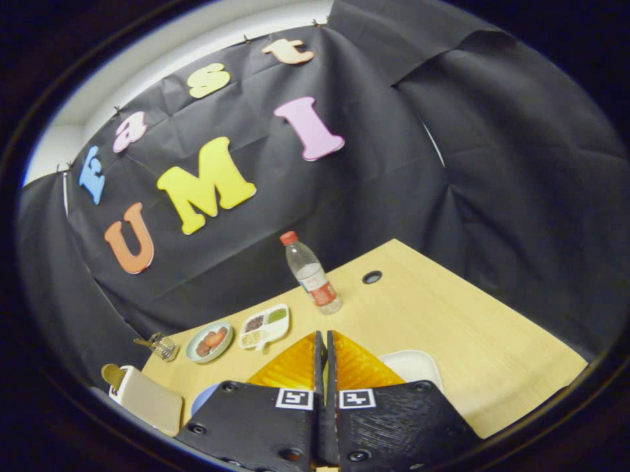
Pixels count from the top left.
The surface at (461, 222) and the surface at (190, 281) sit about 1249 millimeters from each other.
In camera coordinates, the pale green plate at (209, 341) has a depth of 506 millimeters.
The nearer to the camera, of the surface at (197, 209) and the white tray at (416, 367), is the white tray at (416, 367).
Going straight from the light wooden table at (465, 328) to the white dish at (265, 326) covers 471 millimeters.
